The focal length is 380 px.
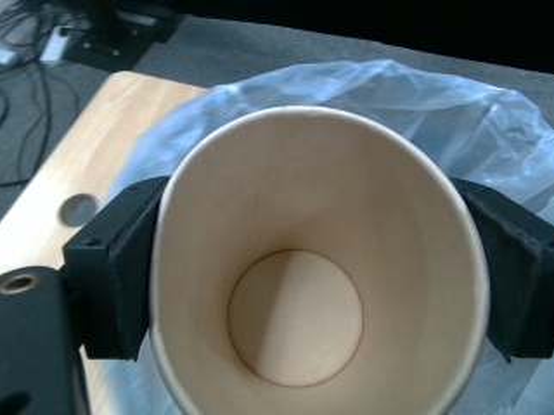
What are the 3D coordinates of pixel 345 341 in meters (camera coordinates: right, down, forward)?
(0.026, 0.052, 0.144)

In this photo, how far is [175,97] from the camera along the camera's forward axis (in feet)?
1.898

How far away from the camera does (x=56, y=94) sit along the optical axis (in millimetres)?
1472

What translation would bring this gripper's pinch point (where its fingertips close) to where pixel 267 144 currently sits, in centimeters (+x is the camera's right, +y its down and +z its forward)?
(-1.4, -1.9, -0.9)

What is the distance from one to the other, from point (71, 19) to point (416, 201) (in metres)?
2.016

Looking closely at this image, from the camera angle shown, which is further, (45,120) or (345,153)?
(45,120)

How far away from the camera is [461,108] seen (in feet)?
0.716

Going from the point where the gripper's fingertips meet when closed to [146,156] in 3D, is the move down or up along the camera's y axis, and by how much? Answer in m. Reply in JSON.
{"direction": "up", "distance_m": 0.028}

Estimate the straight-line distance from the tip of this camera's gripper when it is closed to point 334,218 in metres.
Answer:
0.027

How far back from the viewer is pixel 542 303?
73 mm

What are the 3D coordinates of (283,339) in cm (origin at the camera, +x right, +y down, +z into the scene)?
(0.2, 5.2, 14.6)

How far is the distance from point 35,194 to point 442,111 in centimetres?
50.2

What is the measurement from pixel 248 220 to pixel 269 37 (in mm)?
1638

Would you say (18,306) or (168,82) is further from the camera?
(168,82)

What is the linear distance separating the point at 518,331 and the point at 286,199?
0.252ft

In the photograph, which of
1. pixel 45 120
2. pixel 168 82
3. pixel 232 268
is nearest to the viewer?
pixel 232 268

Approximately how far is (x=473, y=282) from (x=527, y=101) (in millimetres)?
172

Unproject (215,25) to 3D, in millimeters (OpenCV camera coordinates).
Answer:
(-268, -798, 1641)

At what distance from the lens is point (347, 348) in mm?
142

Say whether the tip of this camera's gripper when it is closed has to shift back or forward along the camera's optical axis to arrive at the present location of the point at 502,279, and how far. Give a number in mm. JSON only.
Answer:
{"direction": "back", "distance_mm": 31}

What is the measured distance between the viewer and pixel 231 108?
214 millimetres

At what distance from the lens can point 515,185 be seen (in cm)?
20.4

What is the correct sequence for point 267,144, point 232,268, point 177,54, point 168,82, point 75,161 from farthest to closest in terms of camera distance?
1. point 177,54
2. point 168,82
3. point 75,161
4. point 232,268
5. point 267,144

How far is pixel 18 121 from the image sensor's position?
1.403 metres

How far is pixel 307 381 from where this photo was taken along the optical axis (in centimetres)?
13.7

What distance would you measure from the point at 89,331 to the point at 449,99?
0.219 meters

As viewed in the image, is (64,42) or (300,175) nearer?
(300,175)
